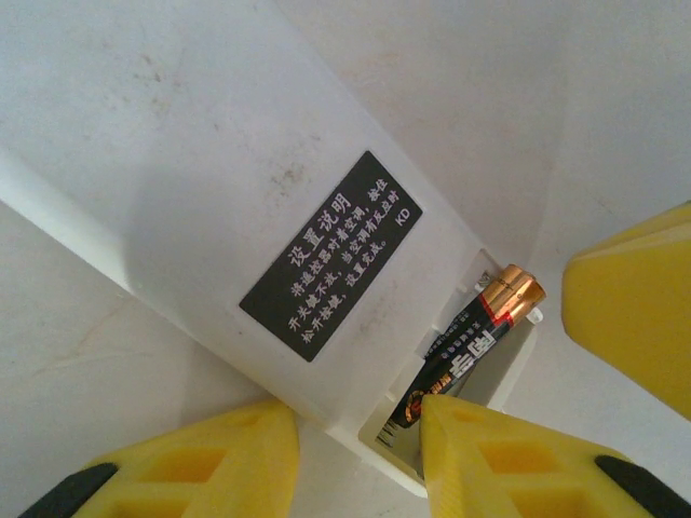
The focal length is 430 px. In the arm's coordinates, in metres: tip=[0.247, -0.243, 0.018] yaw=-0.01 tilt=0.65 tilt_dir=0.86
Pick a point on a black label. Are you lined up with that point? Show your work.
Black label: at (310, 288)
Spot straight below the gripper: (353, 416)
Offset right in the image ≈ -0.015 m
Offset up in the image ≈ 0.029 m
Image right, in the arm's axes = (cos(yaw), sin(yaw)) = (cos(-0.01), sin(-0.01)) = (1.000, -0.010)
Image up, in the arm's axes = (-sin(yaw), cos(yaw)) = (0.010, 1.000)
Move = offset right × image right + offset up × image up = -0.015 × (1.000, -0.010) + 0.029 × (0.010, 1.000) = (-0.015, 0.029) m
Goal = tip + move = (0.247, -0.243) + (-0.015, 0.029) = (0.232, -0.214) m
Distance to move = √((-0.015)² + 0.029²) = 0.033 m
Lined up (within 0.02 m)? 0.033 ≥ 0.02, so no
